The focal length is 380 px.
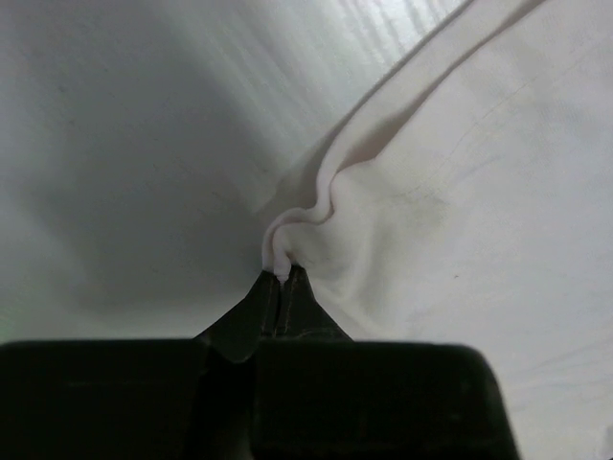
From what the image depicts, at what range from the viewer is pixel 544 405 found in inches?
9.91

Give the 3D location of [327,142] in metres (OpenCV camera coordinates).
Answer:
(0.009, -0.028, 0.117)

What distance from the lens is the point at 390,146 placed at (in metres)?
0.119

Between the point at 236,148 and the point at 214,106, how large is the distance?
0.014m

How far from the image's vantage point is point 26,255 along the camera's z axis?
0.128m

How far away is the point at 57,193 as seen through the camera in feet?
0.378

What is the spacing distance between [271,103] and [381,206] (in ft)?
0.175

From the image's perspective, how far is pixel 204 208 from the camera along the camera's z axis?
125 millimetres

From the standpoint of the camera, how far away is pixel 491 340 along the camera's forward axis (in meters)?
0.196

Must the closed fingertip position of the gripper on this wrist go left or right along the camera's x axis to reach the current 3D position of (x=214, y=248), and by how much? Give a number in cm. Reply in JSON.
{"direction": "left", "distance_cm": 2.6}

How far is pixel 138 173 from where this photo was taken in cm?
11.5

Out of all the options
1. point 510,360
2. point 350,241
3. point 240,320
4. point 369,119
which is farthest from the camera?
point 510,360

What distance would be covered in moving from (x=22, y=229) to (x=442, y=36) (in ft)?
0.463

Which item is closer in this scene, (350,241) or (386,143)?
(386,143)

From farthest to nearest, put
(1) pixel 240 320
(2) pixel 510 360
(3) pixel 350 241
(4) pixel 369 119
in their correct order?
1. (2) pixel 510 360
2. (3) pixel 350 241
3. (4) pixel 369 119
4. (1) pixel 240 320

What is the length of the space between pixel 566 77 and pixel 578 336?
159 mm

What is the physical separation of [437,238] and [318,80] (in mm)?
77

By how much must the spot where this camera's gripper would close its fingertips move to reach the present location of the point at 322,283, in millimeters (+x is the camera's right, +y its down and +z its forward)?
(15, 3, 0)

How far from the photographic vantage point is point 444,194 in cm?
13.3

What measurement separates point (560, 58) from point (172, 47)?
109mm

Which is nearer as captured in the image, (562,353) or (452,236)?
(452,236)

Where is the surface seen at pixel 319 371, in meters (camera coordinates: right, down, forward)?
(0.002, 0.012, 0.033)

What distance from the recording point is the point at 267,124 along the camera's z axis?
0.363ft

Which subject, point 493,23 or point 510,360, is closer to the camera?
point 493,23

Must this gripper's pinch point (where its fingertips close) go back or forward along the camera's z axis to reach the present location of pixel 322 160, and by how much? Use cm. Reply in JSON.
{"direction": "back", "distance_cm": 2.9}

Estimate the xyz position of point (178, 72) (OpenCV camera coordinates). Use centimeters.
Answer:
(-3.2, -4.3, 9.9)

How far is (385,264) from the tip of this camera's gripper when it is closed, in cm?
4.0
